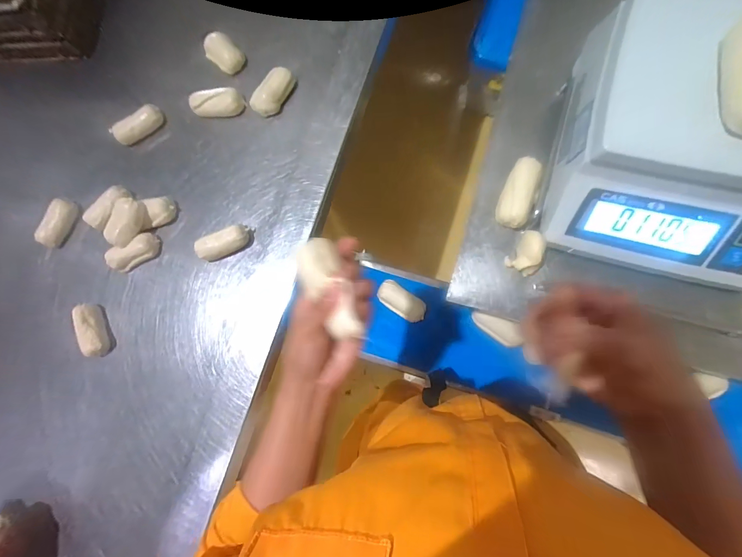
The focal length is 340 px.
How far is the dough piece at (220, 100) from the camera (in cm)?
61.5
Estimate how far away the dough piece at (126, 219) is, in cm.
57.3
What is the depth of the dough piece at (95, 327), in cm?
60.0
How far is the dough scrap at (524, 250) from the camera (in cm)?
42.4
